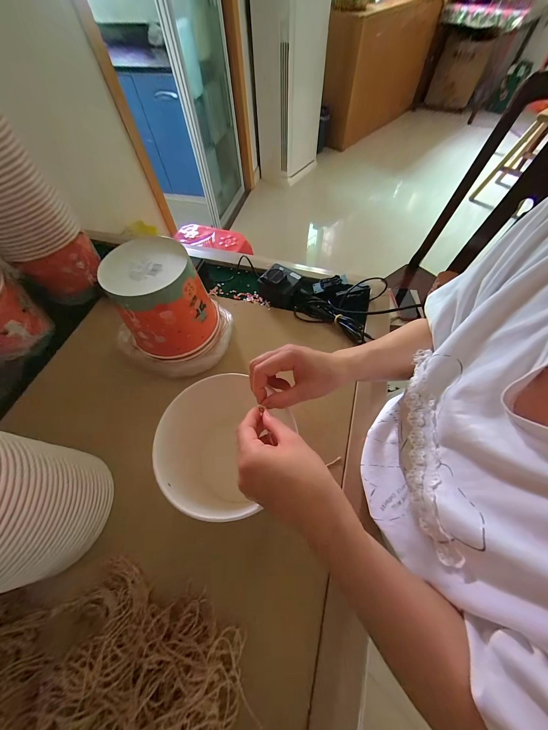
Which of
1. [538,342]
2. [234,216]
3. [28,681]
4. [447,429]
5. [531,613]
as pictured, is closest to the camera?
[531,613]

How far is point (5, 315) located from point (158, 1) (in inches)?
80.66

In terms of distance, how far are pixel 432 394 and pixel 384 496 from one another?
0.154m

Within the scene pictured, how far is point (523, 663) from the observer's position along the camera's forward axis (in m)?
0.153

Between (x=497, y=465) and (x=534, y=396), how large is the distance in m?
0.060

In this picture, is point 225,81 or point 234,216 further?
point 234,216

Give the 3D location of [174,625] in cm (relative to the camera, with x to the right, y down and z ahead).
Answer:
(-11.5, 30.1, 28.7)

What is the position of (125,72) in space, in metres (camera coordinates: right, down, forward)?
(-0.941, -1.856, 1.570)

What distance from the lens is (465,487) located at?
223mm

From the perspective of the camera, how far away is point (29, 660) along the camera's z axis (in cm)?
28.3

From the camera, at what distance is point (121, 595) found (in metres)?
0.311

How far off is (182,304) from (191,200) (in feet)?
8.046

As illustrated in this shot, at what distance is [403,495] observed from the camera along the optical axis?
0.321 meters

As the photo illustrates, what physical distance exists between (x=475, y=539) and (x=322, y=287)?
0.486 m

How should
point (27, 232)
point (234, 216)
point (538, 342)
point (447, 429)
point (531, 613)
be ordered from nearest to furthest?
point (531, 613) → point (538, 342) → point (447, 429) → point (27, 232) → point (234, 216)

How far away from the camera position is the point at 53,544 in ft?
0.981

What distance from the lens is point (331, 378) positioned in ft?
0.917

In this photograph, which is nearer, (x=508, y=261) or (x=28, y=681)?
(x=508, y=261)

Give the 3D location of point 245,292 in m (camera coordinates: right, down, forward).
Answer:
(-0.068, -0.175, 0.595)

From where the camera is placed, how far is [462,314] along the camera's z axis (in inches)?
11.47

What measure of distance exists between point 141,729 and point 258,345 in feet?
1.596

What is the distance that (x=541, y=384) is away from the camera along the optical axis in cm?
18.8
